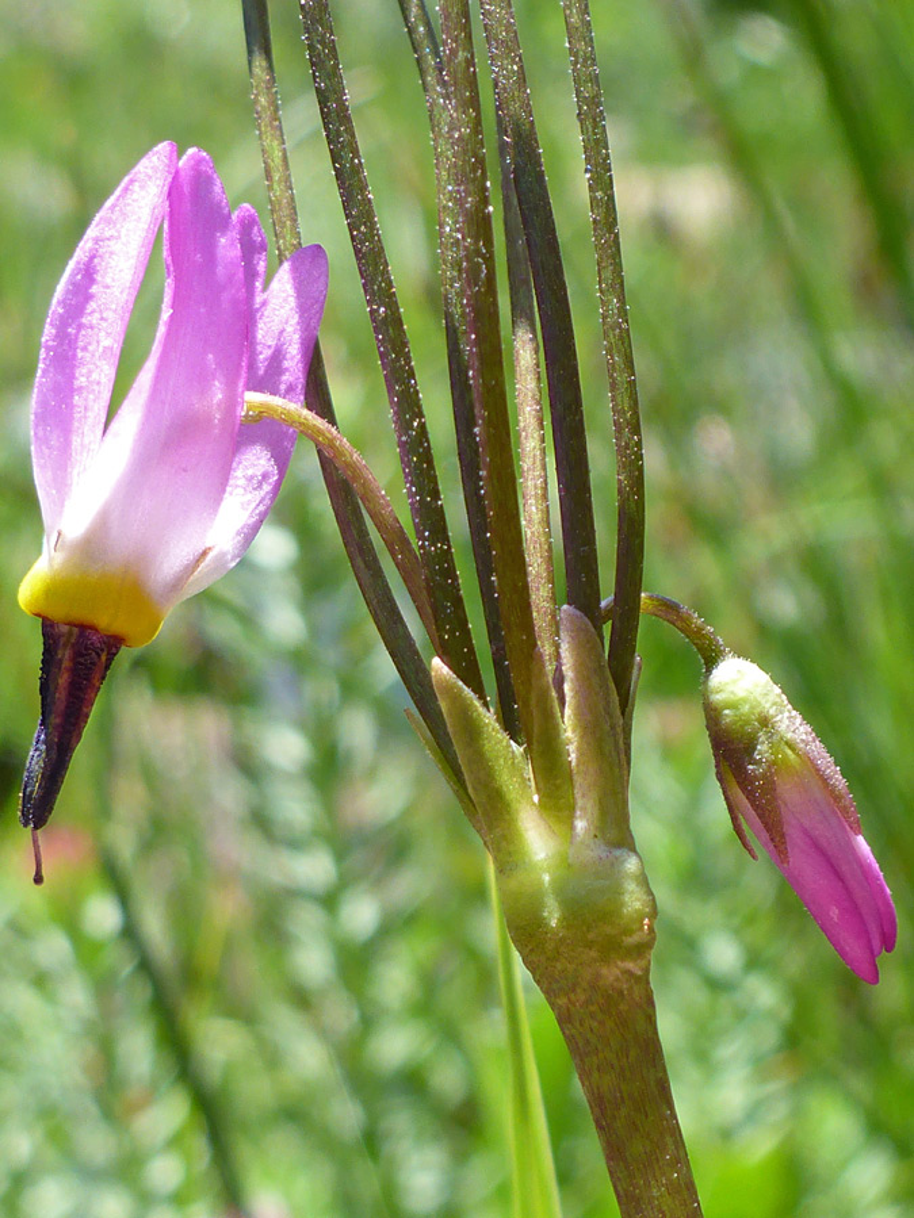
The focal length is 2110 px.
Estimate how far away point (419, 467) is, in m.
0.066
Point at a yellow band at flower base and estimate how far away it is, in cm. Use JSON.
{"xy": [92, 601], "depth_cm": 6.4}
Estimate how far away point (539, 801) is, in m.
0.063
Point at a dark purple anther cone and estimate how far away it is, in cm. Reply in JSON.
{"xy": [62, 716], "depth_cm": 6.4}
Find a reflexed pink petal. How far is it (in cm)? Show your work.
Location: (176, 401)
Edge pixels: (148, 588), (205, 153)
Apparent size = √((205 − 148)² + (588 − 153)²) = 439 px
Real size ≈ 1.3 cm
Depth = focal length × real size / apparent size = 2110 × 1.3 / 439 = 6.2 cm
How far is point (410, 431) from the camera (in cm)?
6.5
